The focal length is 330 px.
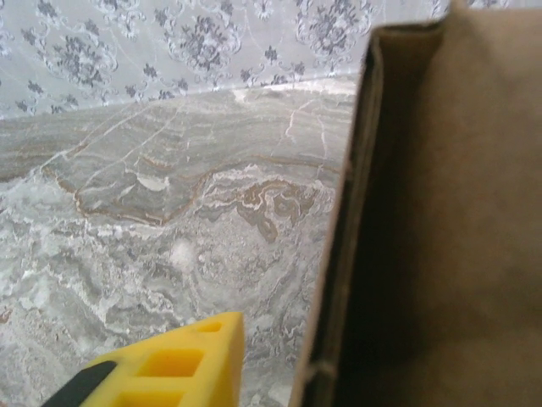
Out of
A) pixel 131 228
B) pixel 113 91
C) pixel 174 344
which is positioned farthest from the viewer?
pixel 113 91

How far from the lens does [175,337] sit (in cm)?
7.3

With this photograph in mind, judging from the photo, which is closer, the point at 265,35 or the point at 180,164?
the point at 180,164

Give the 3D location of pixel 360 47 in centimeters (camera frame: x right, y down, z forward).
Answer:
(7.9, -14.5, 30.5)

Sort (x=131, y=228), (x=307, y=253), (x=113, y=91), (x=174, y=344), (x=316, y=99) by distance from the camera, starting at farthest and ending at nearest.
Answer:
(x=113, y=91), (x=316, y=99), (x=131, y=228), (x=307, y=253), (x=174, y=344)

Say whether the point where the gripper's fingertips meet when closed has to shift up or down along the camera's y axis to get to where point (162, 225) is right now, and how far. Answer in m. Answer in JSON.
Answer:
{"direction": "up", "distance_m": 0.020}

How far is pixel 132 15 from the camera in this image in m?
0.272

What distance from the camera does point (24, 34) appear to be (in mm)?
280

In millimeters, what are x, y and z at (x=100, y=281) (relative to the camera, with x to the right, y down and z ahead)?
(-109, 48, 206)

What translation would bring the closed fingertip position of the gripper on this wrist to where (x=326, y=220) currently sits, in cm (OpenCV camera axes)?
(3.2, -2.4, 12.1)

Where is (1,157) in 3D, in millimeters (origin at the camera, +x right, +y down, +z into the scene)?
(-240, -41, 287)

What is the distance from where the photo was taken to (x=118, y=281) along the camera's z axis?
20.5cm

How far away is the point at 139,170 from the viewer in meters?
0.259

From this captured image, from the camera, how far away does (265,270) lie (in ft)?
0.650

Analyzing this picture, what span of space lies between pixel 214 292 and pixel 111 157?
0.509 feet

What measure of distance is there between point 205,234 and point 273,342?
0.269 ft

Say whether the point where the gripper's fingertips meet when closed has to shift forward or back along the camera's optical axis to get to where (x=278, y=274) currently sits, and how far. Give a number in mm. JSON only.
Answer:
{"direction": "forward", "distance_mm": 103}

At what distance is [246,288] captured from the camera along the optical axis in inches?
7.59

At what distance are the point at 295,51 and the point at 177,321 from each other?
249mm

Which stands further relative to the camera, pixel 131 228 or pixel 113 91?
pixel 113 91

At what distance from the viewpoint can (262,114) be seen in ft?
0.921

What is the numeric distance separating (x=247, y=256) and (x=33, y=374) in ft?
0.431

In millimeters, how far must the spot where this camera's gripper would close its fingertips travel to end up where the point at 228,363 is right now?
26

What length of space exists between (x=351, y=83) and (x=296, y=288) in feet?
0.632

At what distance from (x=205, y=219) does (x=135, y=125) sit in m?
0.129

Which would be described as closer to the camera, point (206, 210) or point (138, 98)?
point (206, 210)

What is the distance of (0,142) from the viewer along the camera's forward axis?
0.301 metres
